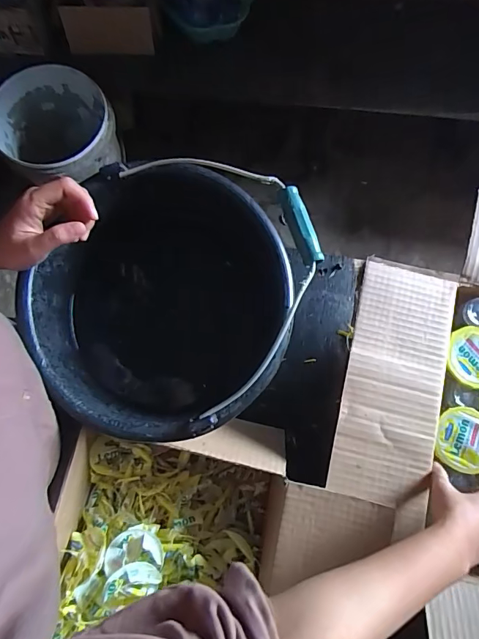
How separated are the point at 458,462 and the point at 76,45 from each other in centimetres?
132.3

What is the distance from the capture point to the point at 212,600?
0.283 metres

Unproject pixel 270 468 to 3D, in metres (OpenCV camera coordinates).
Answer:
(0.035, 0.169, 0.461)

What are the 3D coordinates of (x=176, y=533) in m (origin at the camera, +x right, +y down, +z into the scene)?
(-0.076, 0.259, 0.493)

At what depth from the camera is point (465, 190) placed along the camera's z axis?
1.327 metres

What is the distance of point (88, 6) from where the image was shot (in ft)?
3.367

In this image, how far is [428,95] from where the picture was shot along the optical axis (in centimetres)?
112.6

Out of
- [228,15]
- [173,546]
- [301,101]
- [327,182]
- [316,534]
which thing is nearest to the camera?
[316,534]

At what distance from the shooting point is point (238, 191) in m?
0.430

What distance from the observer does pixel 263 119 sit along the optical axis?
1.299 meters

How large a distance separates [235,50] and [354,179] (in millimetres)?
554

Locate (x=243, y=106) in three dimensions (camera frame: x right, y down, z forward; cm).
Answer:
(1.3, -66.7, 127.9)

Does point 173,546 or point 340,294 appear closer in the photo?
point 173,546

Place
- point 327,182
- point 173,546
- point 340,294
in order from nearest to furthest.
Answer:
point 173,546
point 340,294
point 327,182

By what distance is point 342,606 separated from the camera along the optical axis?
1.001 feet

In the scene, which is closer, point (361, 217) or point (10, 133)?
point (10, 133)

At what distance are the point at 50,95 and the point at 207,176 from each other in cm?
101.6

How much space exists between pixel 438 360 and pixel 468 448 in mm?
106

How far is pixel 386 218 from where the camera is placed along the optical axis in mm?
1397

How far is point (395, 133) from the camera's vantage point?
1.310 metres

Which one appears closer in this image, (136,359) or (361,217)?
(136,359)

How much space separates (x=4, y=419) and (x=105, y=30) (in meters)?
1.155

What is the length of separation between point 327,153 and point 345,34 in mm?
367
